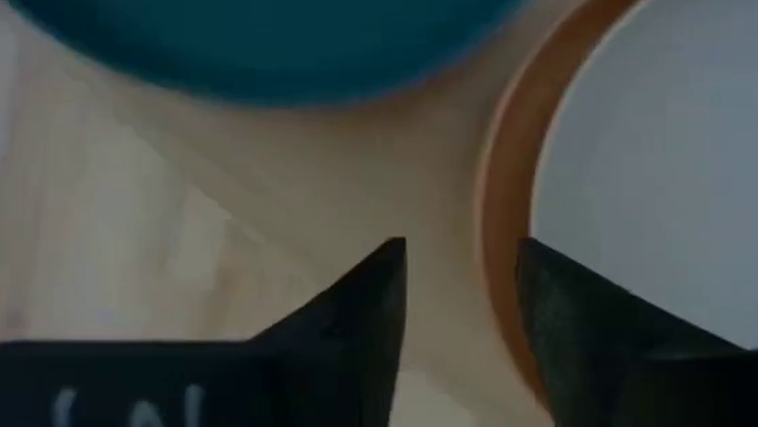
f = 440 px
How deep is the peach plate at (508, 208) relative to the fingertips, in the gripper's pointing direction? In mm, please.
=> 40 millimetres.
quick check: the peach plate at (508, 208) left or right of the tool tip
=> Right.
